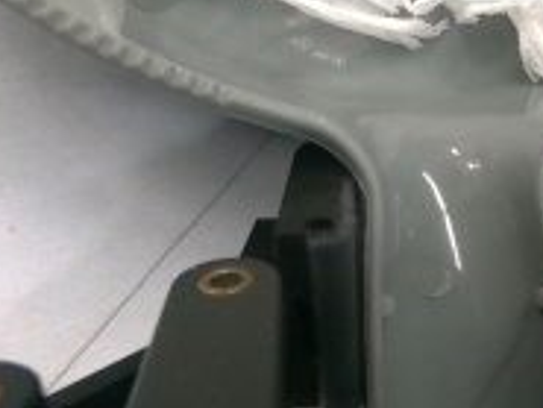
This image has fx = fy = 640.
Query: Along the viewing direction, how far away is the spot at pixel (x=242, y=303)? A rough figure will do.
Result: 7 cm from the camera.
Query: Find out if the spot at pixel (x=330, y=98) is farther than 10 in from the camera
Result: nope
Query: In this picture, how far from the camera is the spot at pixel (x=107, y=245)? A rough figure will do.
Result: Somewhere near 11 cm.
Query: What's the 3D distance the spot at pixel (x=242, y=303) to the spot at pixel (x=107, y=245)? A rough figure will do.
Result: I get 4 cm.
